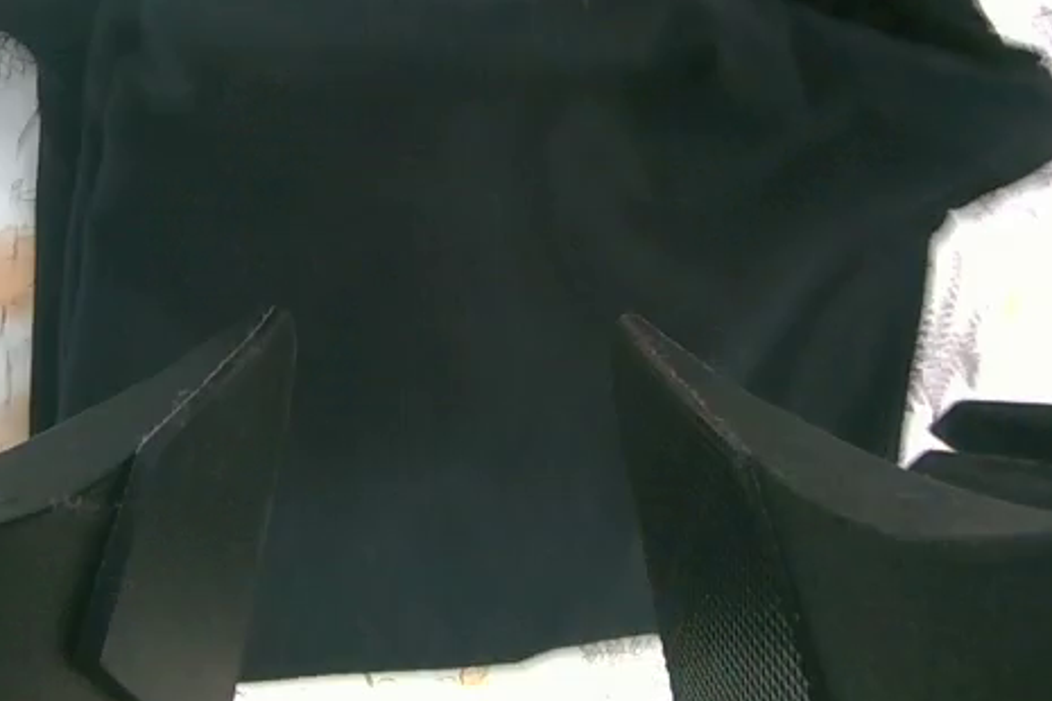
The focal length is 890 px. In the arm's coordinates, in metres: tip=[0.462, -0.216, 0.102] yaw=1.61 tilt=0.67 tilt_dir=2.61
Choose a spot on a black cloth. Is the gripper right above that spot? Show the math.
Black cloth: pixel (322, 107)
Spot straight below the gripper: (359, 241)
Gap right in the image ≈ -0.009 m
Gap up in the image ≈ 0.030 m
Image right, in the arm's axes = (cos(yaw), sin(yaw)) = (cos(1.61), sin(1.61)) = (-0.039, 0.999)
Image up, in the arm's axes = (-sin(yaw), cos(yaw)) = (-0.999, -0.039)
Move = gap right · image right + gap up · image up = -0.009 · (-0.039, 0.999) + 0.030 · (-0.999, -0.039) = (-0.030, -0.010) m
Goal = tip + move = (0.462, -0.216) + (-0.030, -0.010) = (0.432, -0.226) m
Length of the move = √((-0.030)² + (-0.010)²) = 0.032 m
Lined up (within 0.02 m)? 0.032 ≥ 0.02, so no
